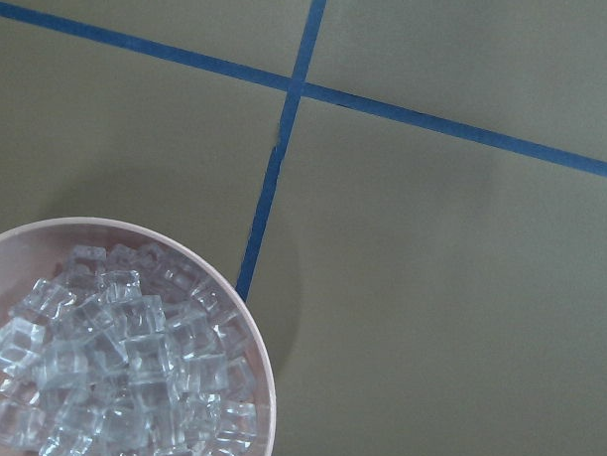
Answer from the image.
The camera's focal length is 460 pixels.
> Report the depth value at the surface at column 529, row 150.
~33.1 cm
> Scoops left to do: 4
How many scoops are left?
4 scoops left
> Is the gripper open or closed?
The gripper isn't visible in the photo, so I can't tell.
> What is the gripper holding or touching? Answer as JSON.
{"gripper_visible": false, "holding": null, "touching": null}
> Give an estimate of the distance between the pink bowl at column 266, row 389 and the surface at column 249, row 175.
~15.2 cm
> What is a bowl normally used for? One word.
Holding
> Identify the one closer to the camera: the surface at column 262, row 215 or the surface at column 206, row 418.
The surface at column 206, row 418
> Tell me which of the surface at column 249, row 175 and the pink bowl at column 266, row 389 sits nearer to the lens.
The pink bowl at column 266, row 389
